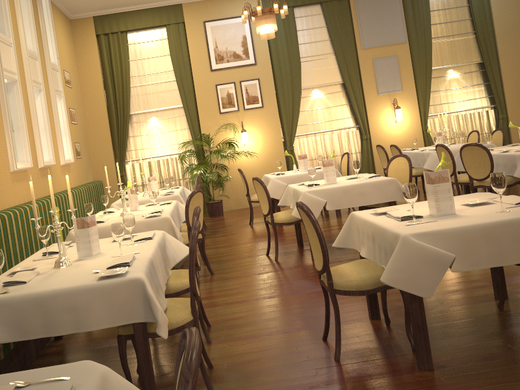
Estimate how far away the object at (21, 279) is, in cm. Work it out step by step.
Edges: (6, 278), (39, 273)
True size ≈ 19.9 cm
Size in the image = √((39 - 6)² + (278 - 273)²) = 33 px
Focal length ≈ 580 px
Depth = focal length × true size / size in the image = 580 × 19.9 / 33 = 349.8 cm
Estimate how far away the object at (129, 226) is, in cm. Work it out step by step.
Edges: (127, 212), (133, 246)
True size ≈ 24.4 cm
Size in the image = √((133 - 127)² + (246 - 212)²) = 35 px
Depth = focal length × true size / size in the image = 580 × 24.4 / 35 = 404.3 cm
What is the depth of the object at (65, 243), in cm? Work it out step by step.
Edges: (48, 246), (72, 244)
True size ≈ 20.0 cm
Size in the image = √((72 - 48)² + (246 - 244)²) = 24 px
Depth = focal length × true size / size in the image = 580 × 20.0 / 24 = 483.3 cm
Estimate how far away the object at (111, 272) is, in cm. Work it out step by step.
Edges: (99, 275), (127, 270)
True size ≈ 16.2 cm
Size in the image = √((127 - 99)² + (275 - 270)²) = 28 px
Depth = focal length × true size / size in the image = 580 × 16.2 / 28 = 335.6 cm
